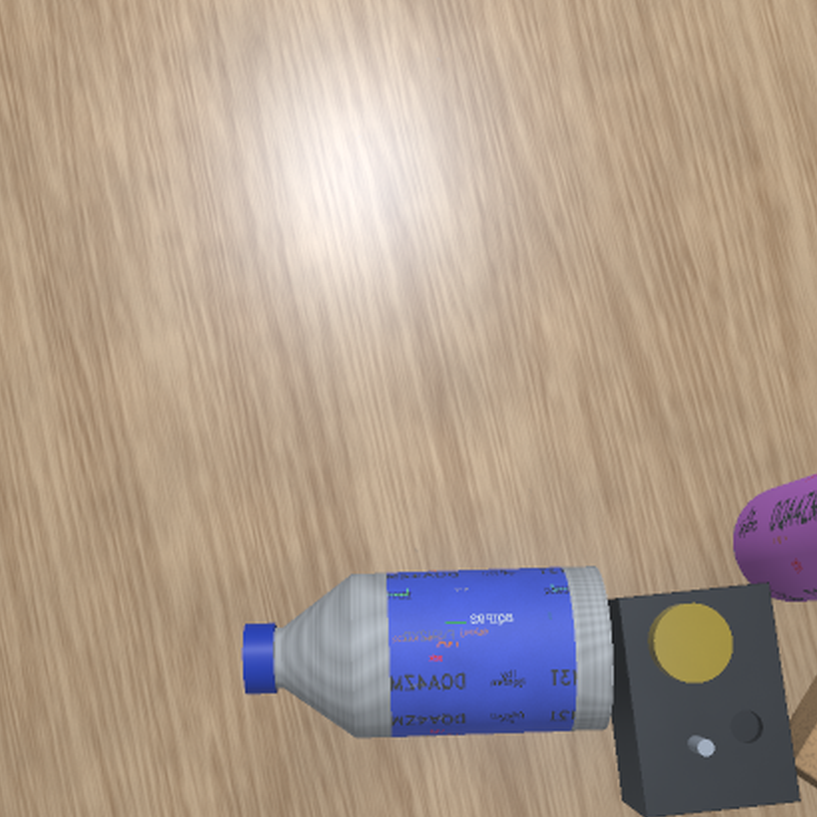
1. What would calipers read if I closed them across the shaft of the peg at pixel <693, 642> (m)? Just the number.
0.032
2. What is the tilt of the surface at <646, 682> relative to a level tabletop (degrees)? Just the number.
0
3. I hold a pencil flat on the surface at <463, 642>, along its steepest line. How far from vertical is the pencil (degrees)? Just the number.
82
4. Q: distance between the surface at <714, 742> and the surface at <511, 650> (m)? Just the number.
0.094
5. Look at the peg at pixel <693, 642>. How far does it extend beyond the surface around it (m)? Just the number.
0.013
